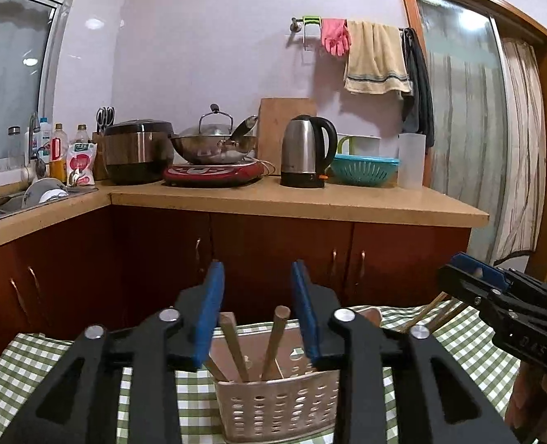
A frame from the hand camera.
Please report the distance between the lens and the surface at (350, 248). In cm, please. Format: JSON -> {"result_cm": 61.9}
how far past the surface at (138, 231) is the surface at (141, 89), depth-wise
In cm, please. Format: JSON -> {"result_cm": 43.8}
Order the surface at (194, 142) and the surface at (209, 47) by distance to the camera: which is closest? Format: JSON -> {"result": "surface at (194, 142)"}
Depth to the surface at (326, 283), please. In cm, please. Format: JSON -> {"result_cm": 65.4}
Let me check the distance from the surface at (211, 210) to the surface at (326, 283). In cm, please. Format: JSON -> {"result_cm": 35.6}
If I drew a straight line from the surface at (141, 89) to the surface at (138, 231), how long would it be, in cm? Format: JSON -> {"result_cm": 94.4}
